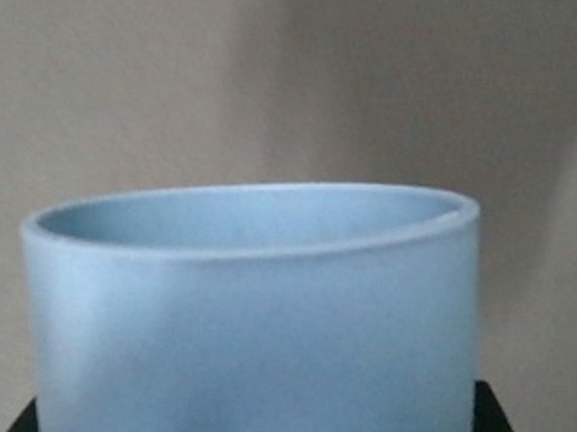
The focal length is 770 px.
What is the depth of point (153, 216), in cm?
15.5
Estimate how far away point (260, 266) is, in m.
0.095
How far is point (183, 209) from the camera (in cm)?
15.8
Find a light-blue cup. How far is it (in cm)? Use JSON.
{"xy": [256, 349], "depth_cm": 9.7}
